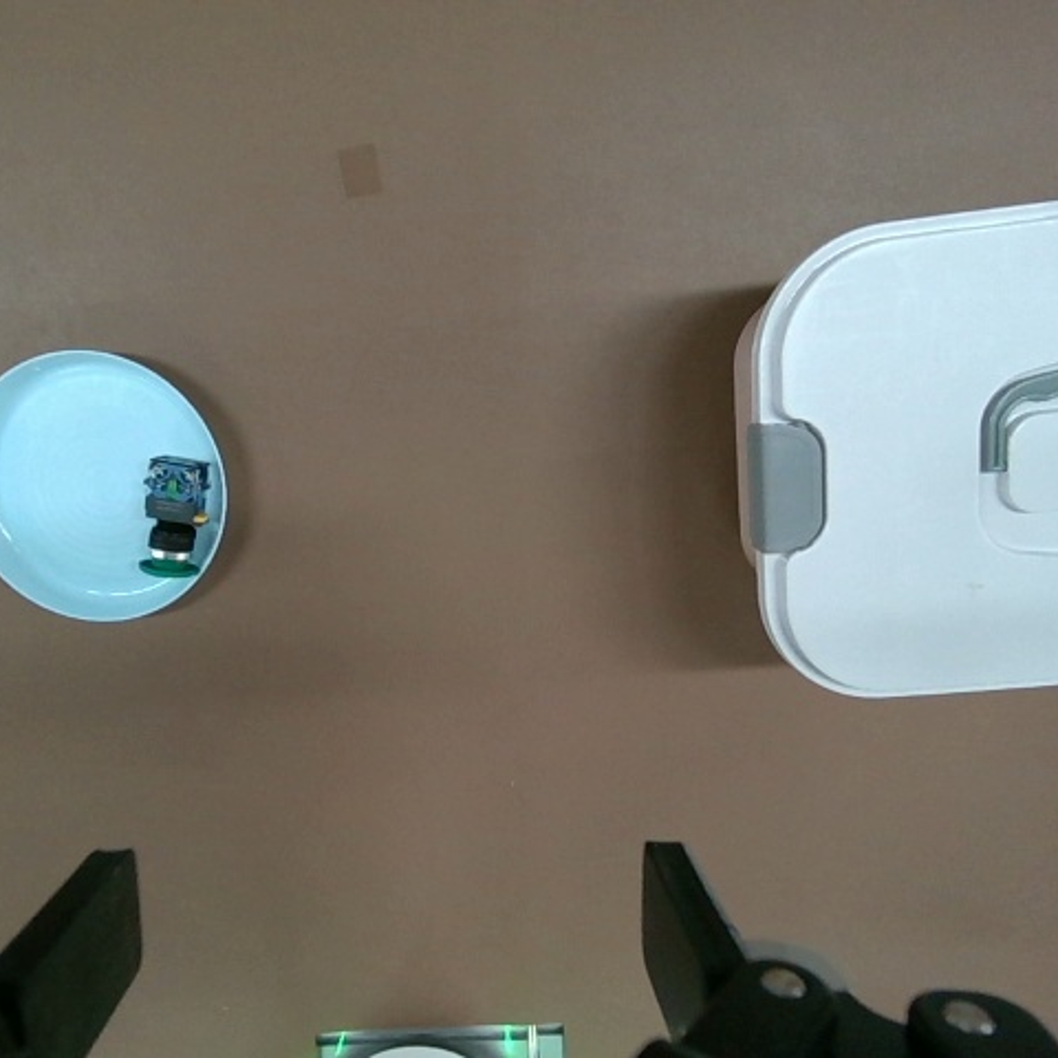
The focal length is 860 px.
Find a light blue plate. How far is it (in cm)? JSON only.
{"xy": [62, 435], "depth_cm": 58.2}
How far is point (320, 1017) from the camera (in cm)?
68.4
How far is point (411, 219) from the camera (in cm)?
54.3
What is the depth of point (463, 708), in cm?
61.7
